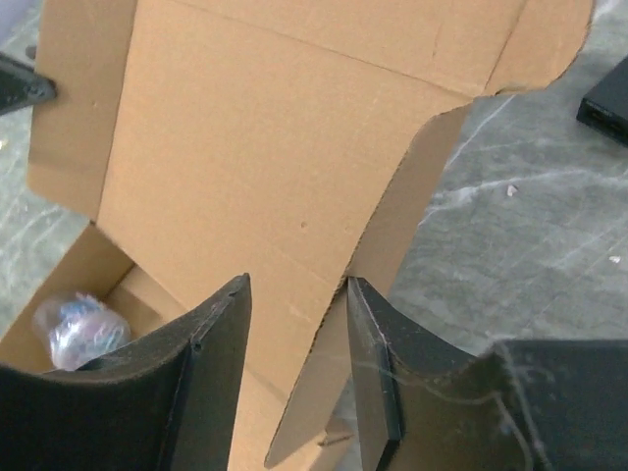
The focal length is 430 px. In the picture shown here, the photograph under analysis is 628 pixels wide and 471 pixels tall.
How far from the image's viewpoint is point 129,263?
399mm

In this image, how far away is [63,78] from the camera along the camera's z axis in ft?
0.99

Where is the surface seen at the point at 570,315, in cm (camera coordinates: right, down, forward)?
(15.9, 5.0, 26.2)

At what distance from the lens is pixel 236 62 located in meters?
0.23

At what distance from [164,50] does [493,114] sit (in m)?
0.24

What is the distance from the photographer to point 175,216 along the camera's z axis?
0.922ft

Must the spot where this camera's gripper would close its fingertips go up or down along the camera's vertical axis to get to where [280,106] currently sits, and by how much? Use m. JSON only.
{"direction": "up", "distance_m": 0.083}

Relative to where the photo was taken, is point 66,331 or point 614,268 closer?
point 614,268

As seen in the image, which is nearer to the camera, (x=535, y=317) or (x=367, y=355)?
(x=367, y=355)

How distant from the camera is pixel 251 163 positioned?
0.760ft

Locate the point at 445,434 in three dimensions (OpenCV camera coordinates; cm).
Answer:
(1.6, 2.4, 5.1)

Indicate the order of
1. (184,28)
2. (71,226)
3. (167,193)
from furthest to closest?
(71,226) → (167,193) → (184,28)

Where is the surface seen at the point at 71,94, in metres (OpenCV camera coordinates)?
(-0.177, -0.102, 0.308)

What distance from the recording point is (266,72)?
0.22m

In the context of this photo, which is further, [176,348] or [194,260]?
[194,260]

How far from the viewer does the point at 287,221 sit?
217 millimetres

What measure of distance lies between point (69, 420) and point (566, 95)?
361 mm

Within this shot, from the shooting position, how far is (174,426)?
71mm

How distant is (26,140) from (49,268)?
0.661 feet

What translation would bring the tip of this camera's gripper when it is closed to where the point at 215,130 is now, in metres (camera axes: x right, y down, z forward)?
(-0.053, -0.080, 0.099)

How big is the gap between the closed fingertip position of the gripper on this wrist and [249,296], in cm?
1.8

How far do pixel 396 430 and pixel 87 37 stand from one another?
33.0 cm

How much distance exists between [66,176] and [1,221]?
0.800ft

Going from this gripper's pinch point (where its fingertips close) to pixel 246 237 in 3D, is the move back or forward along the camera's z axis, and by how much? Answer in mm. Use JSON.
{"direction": "forward", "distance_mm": 88}

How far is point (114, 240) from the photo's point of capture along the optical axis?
0.34m

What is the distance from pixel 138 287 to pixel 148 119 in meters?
0.17

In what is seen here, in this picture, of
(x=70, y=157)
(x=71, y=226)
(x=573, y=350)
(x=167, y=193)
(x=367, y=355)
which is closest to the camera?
(x=573, y=350)
